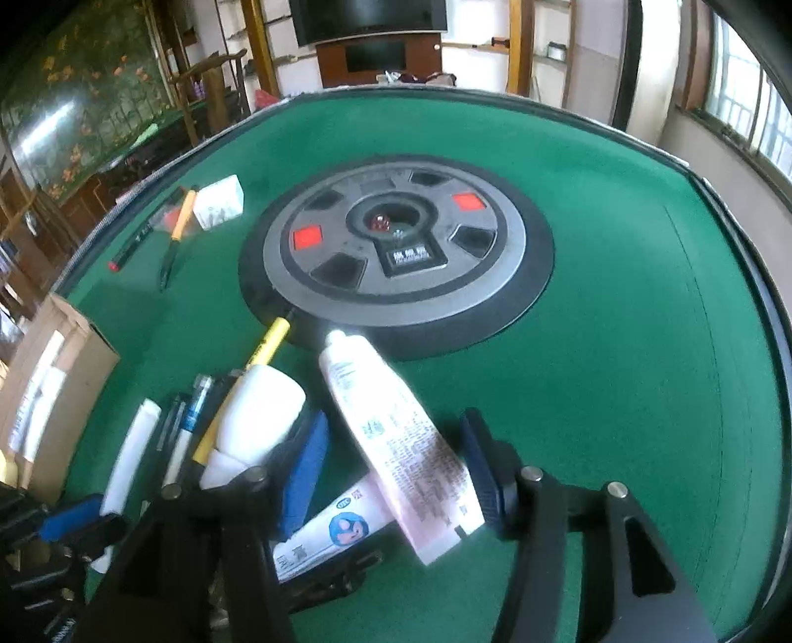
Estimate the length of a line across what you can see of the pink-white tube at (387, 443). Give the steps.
Physical span ≈ 2.9 cm
Edge pixels: (363, 457), (431, 419)
Apparent span = sqrt((431 - 363)^2 + (457 - 419)^2) = 78 px
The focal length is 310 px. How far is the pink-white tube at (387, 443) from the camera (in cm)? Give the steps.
Depth = focal length * physical span / apparent span = 310 * 2.9 / 78 = 11.5 cm
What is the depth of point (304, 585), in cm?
8.1
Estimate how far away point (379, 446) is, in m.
0.11
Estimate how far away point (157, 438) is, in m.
0.13
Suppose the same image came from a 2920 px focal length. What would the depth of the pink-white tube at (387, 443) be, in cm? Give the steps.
Depth = focal length * physical span / apparent span = 2920 * 2.9 / 78 = 108.6 cm
